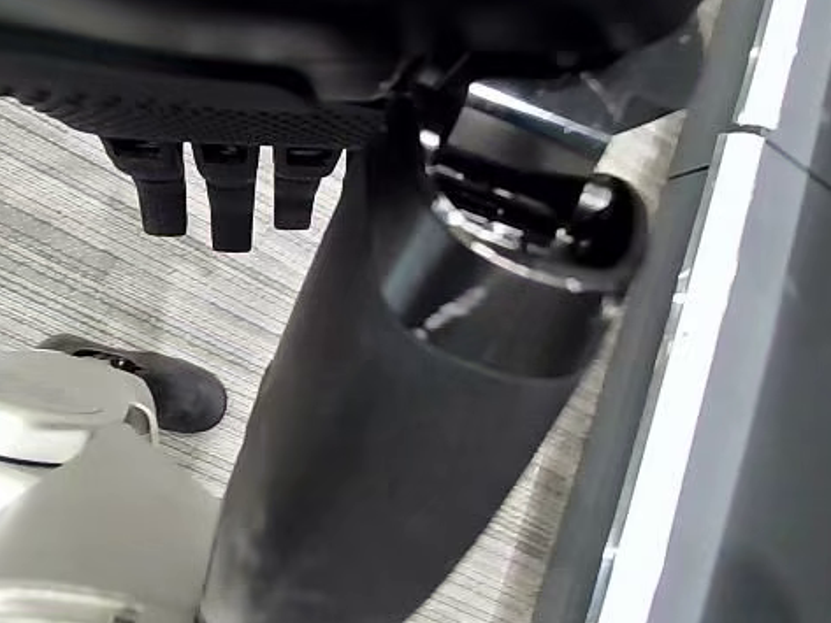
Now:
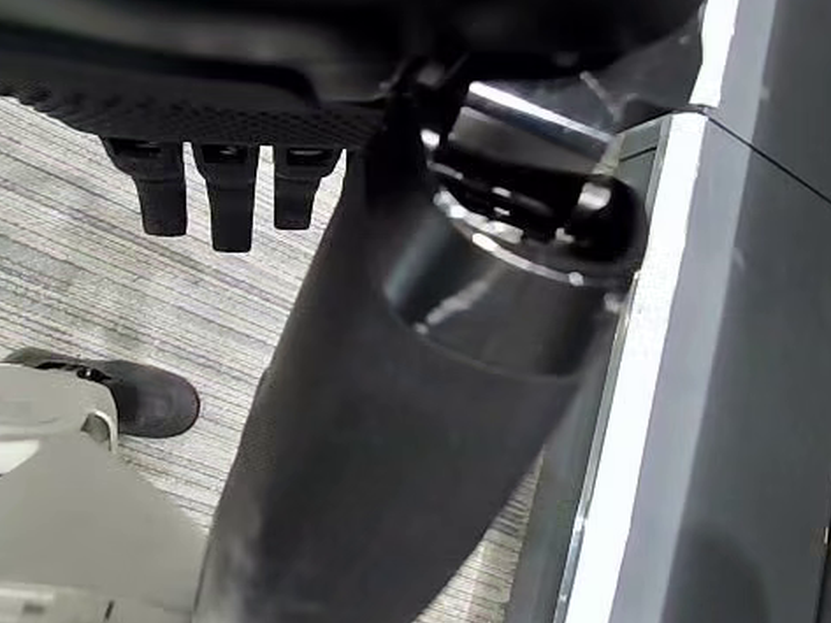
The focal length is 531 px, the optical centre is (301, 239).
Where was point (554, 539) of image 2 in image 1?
[581, 563]
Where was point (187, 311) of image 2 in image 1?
[218, 307]
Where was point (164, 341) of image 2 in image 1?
[195, 335]
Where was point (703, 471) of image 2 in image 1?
[743, 504]
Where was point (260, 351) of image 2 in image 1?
hidden
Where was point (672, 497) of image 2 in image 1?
[709, 529]
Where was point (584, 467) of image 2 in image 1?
[616, 492]
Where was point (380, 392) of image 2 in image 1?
on the gripper
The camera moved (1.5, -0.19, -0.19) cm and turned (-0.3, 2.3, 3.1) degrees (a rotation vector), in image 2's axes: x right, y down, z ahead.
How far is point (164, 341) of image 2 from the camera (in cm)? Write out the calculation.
Match in image 1: (195, 335)
Lens distortion: small
Without the rotation = (195, 335) rotated by (0.3, -2.3, -3.1) degrees = (178, 339)
Shift in x = 178 − 164 = 14 px
Pixels from centre = 178 − 301 = -123 px
Depth = (focal length × move right − pixels from centre × move ahead) ÷ shift = (531 × 1.5 − (-123) × (-0.19)) ÷ 14 = (796.5 − 23.37) ÷ 14 = 773.13 ÷ 14 = 55.2 cm
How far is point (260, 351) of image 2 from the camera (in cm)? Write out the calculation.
Match in image 1: hidden, so can't triangulate
Depth by eye ≈ 57.8 cm
